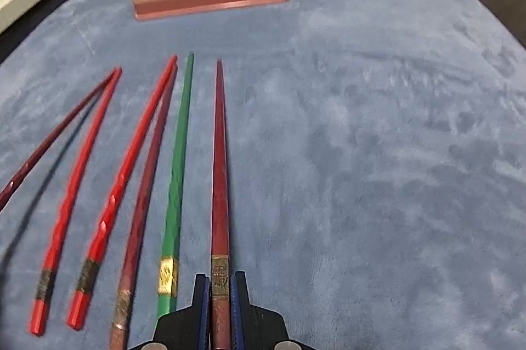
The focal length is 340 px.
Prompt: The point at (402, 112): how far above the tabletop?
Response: about 0.000 m

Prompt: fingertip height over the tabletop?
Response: about 0.029 m

